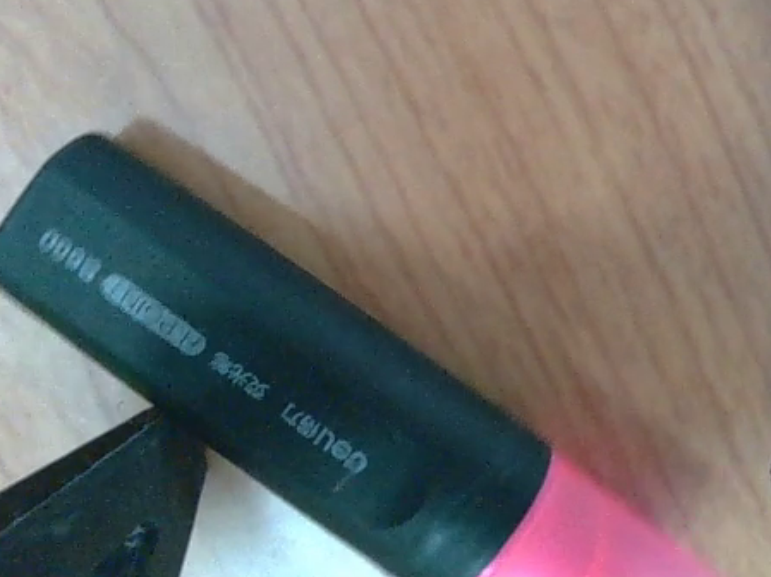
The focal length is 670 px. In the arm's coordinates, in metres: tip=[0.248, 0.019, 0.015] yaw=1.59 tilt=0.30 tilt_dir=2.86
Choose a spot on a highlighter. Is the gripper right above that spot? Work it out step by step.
Highlighter: pixel (303, 394)
Spot straight below the gripper: (487, 450)
Gap right in the picture ≈ -0.024 m
Gap up in the picture ≈ 0.012 m
Picture right, in the arm's axes = (cos(yaw), sin(yaw)) = (cos(1.59), sin(1.59)) = (-0.019, 1.000)
Picture up, in the arm's axes = (-sin(yaw), cos(yaw)) = (-1.000, -0.019)
Move = gap right · picture right + gap up · picture up = -0.024 · (-0.019, 1.000) + 0.012 · (-1.000, -0.019) = (-0.012, -0.024) m
New position = tip + move = (0.248, 0.019) + (-0.012, -0.024) = (0.236, -0.005) m
Length of the move = √((-0.012)² + (-0.024)²) = 0.027 m
Lined up (within 0.02 m)? 0.027 ≥ 0.02, so no
